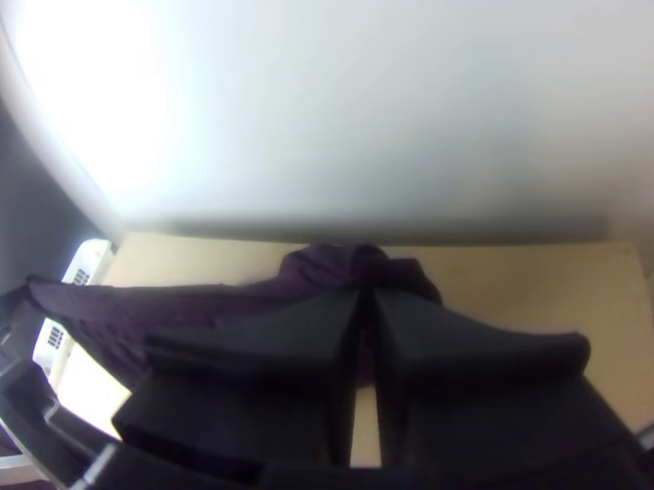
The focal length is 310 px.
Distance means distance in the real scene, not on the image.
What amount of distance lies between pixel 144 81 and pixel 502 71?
2.068 feet

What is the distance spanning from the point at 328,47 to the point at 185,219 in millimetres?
699

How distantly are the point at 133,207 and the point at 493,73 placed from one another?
1105 millimetres

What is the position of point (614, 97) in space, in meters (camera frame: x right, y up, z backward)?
(0.406, 0.201, -0.262)

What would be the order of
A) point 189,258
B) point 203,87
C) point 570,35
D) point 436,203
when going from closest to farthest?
point 570,35, point 203,87, point 436,203, point 189,258

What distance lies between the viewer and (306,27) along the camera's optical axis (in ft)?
1.117

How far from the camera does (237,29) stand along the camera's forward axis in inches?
14.21

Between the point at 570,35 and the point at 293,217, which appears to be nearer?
the point at 570,35

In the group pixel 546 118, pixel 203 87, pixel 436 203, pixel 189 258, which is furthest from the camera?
pixel 189 258

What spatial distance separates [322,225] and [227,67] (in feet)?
1.303

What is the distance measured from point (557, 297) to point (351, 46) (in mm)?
447

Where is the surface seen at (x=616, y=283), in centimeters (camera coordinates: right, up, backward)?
(41.2, -7.4, -30.5)

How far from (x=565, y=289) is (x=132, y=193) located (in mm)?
1131

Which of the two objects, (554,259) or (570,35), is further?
(554,259)

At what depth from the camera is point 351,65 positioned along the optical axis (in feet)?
1.230

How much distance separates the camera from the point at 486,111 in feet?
1.211

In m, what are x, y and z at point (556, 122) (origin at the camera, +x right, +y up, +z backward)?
(0.332, 0.174, -0.338)

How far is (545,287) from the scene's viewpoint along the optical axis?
35.9cm

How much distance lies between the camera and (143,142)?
641 mm

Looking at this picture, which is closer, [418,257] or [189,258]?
[418,257]

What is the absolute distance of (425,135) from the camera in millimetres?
436

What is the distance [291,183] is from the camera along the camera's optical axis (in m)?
0.616

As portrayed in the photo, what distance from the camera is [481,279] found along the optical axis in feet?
1.332
